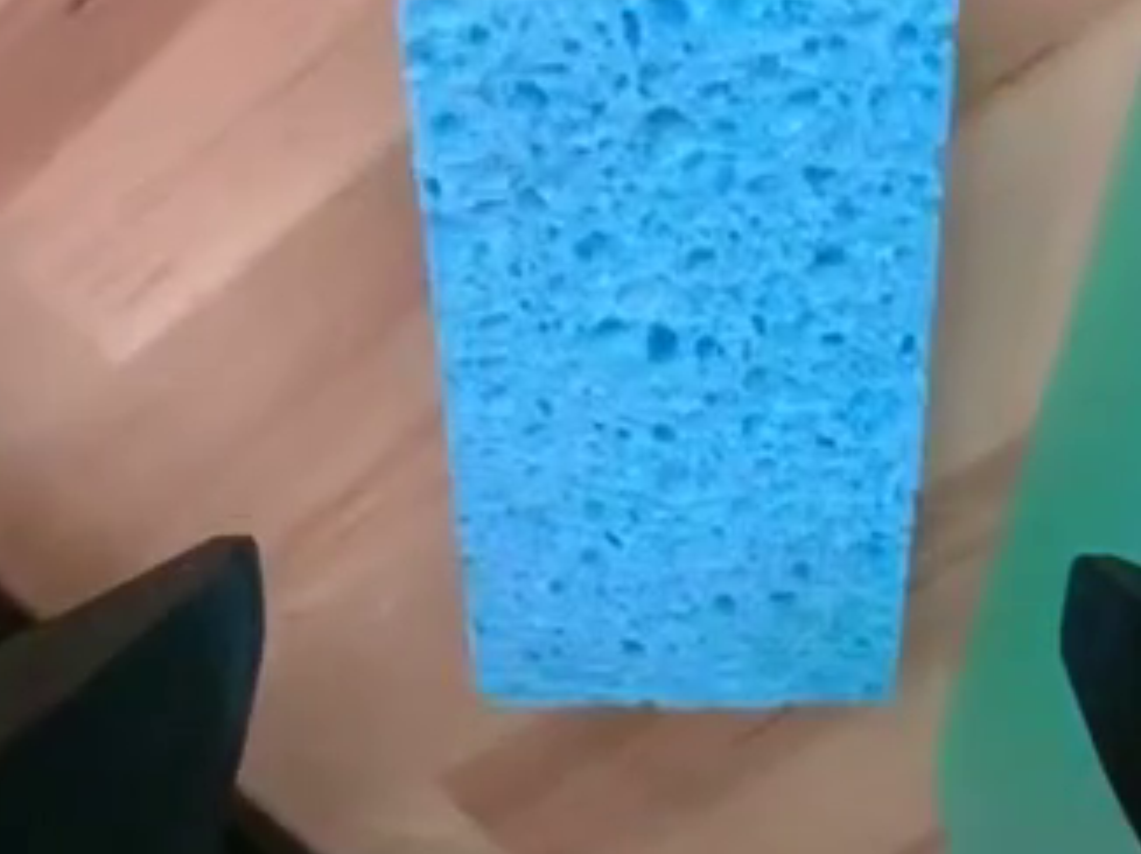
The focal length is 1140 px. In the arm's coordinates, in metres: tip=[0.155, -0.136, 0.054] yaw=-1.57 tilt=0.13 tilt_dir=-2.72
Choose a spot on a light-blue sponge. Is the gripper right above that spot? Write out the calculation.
Light-blue sponge: at (684, 323)
Spot straight below the gripper: (633, 408)
Gap right in the image ≈ 0.006 m
Gap up in the image ≈ 0.012 m
Image right, in the arm's axes = (cos(yaw), sin(yaw)) = (cos(-1.57), sin(-1.57)) = (0.001, -1.000)
Image up, in the arm's axes = (-sin(yaw), cos(yaw)) = (1.000, 0.001)
Move = gap right × image right + gap up × image up = 0.006 × (0.001, -1.000) + 0.012 × (1.000, 0.001) = (0.012, -0.006) m
New position = tip + move = (0.155, -0.136) + (0.012, -0.006) = (0.167, -0.142) m
Distance to move = √(0.012² + (-0.006)²) = 0.013 m
Lined up (within 0.02 m)? 0.013 < 0.02, so yes
